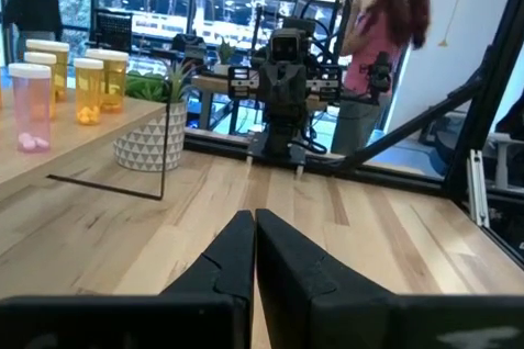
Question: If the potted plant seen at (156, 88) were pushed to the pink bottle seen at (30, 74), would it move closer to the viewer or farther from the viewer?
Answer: closer

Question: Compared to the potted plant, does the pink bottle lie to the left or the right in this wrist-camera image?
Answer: left

